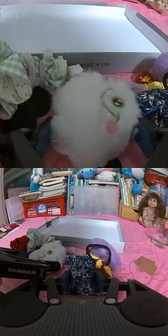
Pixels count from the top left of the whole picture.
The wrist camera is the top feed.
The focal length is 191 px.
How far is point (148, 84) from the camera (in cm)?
22.6
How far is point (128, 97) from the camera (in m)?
0.15
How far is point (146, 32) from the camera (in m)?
0.37
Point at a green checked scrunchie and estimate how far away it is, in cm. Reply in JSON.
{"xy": [12, 72], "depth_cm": 13.9}
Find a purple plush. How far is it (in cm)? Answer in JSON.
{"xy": [166, 64], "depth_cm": 20.8}
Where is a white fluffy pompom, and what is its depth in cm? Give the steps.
Position in the image: (93, 115)
Edges: (51, 120), (137, 123)
Span in pixels = sqrt((137 - 51)**2 + (123 - 120)**2) = 86 px
Physical span ~ 6.4 cm
Depth = focal length * physical span / span in pixels = 191 * 6.4 / 86 = 14.2 cm
